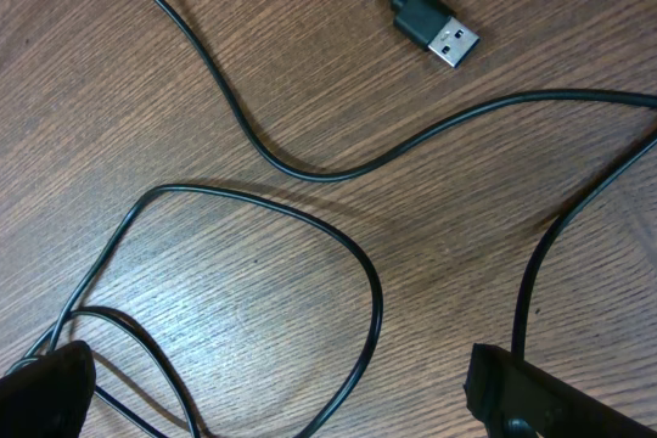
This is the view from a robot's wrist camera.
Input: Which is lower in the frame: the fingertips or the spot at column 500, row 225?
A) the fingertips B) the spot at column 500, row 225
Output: A
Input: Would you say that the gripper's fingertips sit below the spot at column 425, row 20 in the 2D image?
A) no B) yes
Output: B
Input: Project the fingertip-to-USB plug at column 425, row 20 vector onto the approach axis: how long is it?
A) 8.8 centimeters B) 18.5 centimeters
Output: A
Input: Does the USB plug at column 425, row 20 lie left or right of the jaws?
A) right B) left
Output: A
